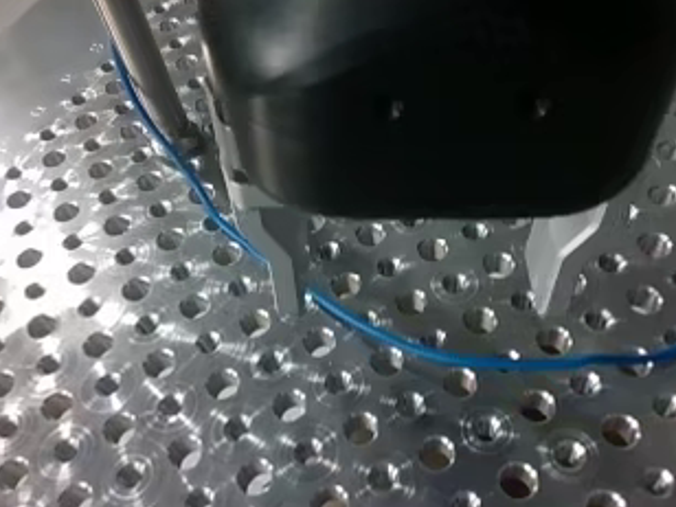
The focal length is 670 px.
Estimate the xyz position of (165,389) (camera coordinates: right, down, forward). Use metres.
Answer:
(-0.047, 0.037, 0.182)

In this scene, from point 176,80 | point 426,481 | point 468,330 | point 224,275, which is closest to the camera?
point 426,481

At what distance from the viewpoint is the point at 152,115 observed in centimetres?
22.7

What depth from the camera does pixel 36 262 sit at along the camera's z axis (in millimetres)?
216

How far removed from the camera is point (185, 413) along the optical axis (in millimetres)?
177

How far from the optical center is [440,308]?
0.19 m

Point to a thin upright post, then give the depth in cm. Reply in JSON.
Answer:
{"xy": [143, 69], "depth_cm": 20.7}

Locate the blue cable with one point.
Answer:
[468,361]

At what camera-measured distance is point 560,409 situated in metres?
0.16

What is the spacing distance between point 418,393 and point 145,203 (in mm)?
114

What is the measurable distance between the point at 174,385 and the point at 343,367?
0.05 metres

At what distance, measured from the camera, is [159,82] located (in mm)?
214

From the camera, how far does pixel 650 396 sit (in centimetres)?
16.2

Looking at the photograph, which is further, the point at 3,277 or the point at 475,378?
the point at 3,277

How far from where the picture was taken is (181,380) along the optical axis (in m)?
0.18

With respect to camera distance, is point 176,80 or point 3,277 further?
point 176,80

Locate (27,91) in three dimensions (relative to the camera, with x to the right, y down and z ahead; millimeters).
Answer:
(-122, -64, 271)

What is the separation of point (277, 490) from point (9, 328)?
0.10 meters
